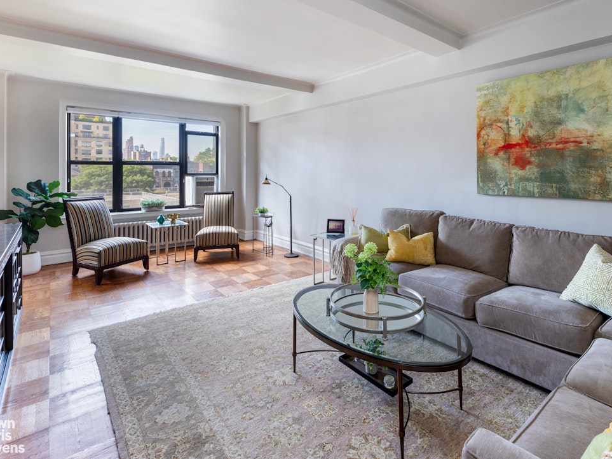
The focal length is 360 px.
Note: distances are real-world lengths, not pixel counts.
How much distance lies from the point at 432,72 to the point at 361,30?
2.87 feet

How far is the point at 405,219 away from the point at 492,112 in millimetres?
1291

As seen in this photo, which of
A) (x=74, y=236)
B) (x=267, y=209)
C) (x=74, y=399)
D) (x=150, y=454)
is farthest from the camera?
(x=267, y=209)

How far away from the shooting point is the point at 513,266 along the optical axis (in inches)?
112

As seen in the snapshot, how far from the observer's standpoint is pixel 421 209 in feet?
13.3

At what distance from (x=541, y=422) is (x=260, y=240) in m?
6.08

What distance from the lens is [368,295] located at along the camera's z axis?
223cm

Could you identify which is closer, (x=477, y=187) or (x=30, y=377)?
(x=30, y=377)

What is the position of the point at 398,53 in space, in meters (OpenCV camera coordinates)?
(0.99, -1.88, 3.82)

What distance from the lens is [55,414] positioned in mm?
2065

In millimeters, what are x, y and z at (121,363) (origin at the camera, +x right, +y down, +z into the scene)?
(-1289, 938, 2597)

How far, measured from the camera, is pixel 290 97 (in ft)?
18.7

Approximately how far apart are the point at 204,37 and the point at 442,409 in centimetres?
370

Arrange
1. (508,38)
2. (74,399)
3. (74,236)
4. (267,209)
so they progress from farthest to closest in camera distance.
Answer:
1. (267,209)
2. (74,236)
3. (508,38)
4. (74,399)

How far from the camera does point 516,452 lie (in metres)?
1.01

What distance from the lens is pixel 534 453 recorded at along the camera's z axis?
1.13 meters

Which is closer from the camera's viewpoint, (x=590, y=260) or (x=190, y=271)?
(x=590, y=260)

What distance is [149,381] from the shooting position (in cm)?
238

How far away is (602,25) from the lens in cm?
250

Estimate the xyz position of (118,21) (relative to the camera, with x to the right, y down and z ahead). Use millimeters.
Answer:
(-1622, -1808, 3215)

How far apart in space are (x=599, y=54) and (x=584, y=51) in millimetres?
117

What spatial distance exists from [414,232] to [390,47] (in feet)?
6.26

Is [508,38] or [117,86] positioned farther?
[117,86]
